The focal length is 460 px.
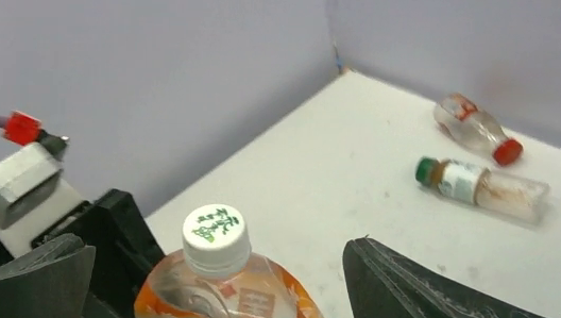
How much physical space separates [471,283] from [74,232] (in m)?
0.513

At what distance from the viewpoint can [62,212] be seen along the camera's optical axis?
0.918ft

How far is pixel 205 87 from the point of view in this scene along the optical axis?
87.2 cm

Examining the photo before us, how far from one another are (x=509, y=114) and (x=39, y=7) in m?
0.741

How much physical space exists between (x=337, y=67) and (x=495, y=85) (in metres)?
0.374

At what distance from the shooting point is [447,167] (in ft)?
2.292

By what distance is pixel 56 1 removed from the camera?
644 millimetres

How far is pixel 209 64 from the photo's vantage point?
855mm

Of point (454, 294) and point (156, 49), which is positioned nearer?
point (454, 294)

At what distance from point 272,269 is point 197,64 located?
0.660 metres

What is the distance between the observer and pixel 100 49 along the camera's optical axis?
2.336 ft

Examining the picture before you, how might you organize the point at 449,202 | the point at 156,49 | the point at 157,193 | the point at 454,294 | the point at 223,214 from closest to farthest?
the point at 454,294 < the point at 223,214 < the point at 449,202 < the point at 156,49 < the point at 157,193

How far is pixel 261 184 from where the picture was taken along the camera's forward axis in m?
0.842

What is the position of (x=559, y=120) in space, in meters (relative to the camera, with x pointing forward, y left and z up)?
(0.730, -0.406, 0.055)

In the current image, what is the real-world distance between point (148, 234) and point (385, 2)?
27.30 inches

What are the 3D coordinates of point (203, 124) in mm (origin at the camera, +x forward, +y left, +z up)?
(900, 153, 66)

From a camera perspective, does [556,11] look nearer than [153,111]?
Yes

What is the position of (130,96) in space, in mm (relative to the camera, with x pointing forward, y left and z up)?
(777, 260, 108)

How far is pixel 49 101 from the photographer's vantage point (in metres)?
0.690

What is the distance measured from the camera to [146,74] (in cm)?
78.1

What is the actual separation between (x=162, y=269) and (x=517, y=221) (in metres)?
0.578

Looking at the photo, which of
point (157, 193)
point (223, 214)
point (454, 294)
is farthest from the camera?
point (157, 193)
